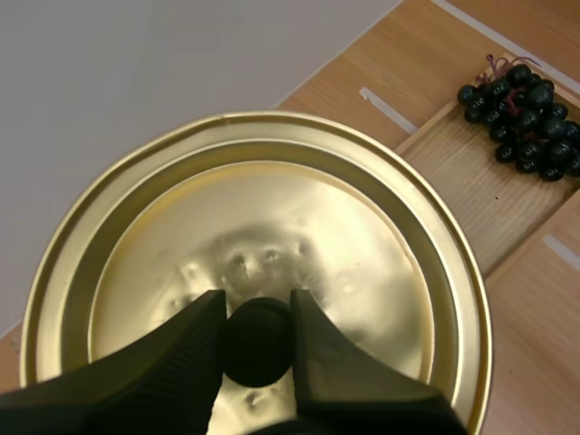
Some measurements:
- What's the camera's distance to point column 126, row 28, in centimetres? Number only.
= 44.8
- Would you say point column 496, row 229 sits under 20 centimeters away from the camera?
= No.
- Who is nearer to the camera, point column 465, row 328 or point column 401, row 89?
= point column 465, row 328
- Point column 350, row 315 is how far from the camera, in centimetres? Number only.
= 13.7
